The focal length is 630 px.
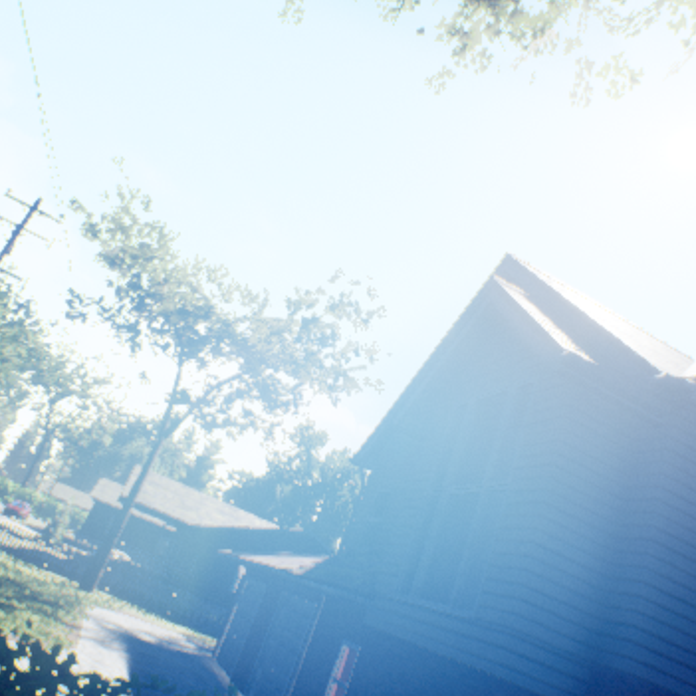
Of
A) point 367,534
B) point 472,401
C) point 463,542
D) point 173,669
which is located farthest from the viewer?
point 173,669

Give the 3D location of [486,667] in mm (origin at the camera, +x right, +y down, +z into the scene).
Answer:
(1594, 3664, 7322)

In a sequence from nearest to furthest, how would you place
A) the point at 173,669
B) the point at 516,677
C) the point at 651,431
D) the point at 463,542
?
the point at 516,677 → the point at 651,431 → the point at 463,542 → the point at 173,669

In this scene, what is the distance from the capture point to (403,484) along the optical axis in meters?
14.9

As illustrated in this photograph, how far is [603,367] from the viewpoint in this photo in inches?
319

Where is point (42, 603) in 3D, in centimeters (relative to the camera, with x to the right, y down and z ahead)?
(-921, 771, 1916)

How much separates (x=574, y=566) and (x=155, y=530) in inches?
2369

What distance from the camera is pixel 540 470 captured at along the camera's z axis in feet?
26.7

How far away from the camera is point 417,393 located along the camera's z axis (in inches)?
470

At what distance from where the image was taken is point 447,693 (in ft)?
31.9

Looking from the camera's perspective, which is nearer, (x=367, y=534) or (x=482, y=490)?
(x=482, y=490)

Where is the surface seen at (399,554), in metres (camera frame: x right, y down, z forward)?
(0.87, 3.47, 10.71)

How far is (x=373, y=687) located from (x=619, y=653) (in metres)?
6.02

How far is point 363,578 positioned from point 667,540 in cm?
608

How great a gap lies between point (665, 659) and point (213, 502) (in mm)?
36112

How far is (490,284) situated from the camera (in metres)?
10.9

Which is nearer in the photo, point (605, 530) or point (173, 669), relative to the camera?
point (605, 530)

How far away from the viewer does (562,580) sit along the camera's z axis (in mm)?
7624

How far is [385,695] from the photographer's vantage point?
37.1ft

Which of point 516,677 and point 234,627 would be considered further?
point 234,627

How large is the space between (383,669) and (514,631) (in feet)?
17.9

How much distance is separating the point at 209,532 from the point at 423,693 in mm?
29755

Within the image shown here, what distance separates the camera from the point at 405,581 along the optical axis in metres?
10.4
